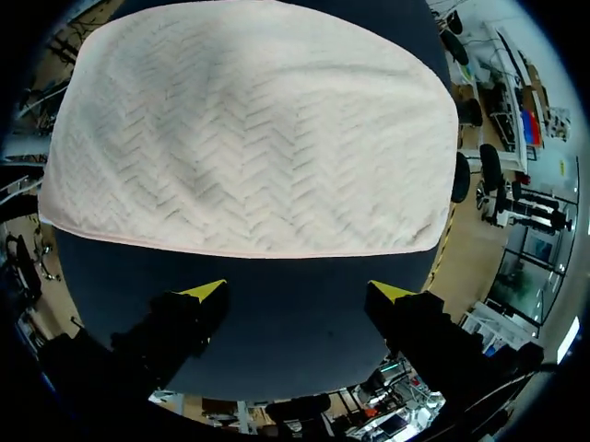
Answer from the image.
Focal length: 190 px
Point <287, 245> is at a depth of 20.7 centimeters.
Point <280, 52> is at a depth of 15.9 centimeters.
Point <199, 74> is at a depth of 14.3 centimeters.
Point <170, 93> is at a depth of 13.9 centimeters.
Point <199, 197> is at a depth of 17.3 centimeters.
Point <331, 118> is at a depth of 19.1 centimeters.
